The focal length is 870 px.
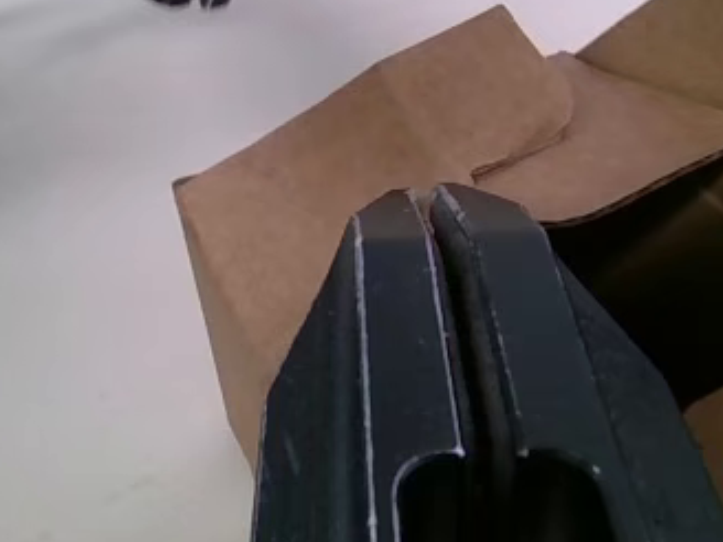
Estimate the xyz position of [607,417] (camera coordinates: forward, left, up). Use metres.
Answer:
(0.064, -0.018, -0.011)

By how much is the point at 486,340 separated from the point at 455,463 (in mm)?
12

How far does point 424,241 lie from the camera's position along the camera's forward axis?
7.6 cm

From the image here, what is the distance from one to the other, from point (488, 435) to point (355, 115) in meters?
0.067

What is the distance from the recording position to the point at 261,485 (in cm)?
6.3

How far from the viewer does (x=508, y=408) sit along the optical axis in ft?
0.210

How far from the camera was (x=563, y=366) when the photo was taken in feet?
0.219

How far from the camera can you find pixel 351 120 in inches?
4.74

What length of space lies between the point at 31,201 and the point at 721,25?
0.503 ft

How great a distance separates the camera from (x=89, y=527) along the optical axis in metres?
0.155

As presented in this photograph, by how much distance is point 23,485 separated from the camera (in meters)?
0.161

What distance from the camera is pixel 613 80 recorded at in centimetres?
12.6

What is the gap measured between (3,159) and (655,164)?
15.9cm

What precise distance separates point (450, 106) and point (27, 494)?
4.15 inches

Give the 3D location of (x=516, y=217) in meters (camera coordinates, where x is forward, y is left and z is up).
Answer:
(0.085, -0.015, 0.005)

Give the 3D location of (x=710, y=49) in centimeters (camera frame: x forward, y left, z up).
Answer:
(11.3, -4.7, 2.9)

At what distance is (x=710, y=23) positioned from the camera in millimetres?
113
